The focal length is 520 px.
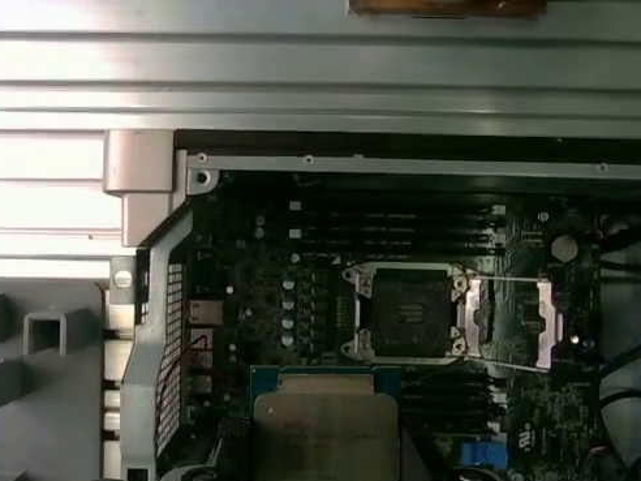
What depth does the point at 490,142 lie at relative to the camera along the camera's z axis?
0.243m

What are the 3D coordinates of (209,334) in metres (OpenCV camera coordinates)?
(-0.078, 0.065, 0.357)

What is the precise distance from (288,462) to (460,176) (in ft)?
0.507

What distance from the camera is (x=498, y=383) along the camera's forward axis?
1.269 ft

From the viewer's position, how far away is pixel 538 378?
0.393m

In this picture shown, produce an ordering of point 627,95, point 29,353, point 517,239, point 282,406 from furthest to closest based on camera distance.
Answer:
point 627,95 > point 517,239 > point 29,353 > point 282,406

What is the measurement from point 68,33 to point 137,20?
2.26 inches

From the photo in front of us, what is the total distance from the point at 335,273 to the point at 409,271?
5.5 centimetres

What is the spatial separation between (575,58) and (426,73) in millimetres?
122

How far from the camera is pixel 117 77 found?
0.407 meters

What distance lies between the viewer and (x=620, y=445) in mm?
409

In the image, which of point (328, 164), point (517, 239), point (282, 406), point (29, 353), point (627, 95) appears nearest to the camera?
point (282, 406)

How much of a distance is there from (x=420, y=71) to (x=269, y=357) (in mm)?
256

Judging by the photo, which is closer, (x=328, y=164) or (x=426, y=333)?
(x=328, y=164)

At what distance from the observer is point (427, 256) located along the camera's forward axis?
0.391 m

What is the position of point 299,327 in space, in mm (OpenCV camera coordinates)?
(-16, 65, 386)

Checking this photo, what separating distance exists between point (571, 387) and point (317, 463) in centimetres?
31.3

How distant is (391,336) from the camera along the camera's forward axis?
38.8cm

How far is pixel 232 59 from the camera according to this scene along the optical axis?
412 mm

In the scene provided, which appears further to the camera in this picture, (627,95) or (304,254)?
(627,95)

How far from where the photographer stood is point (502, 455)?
386 millimetres

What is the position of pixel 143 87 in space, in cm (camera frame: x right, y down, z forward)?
(-14.2, -12.3, 40.8)

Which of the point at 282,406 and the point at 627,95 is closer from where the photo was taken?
the point at 282,406
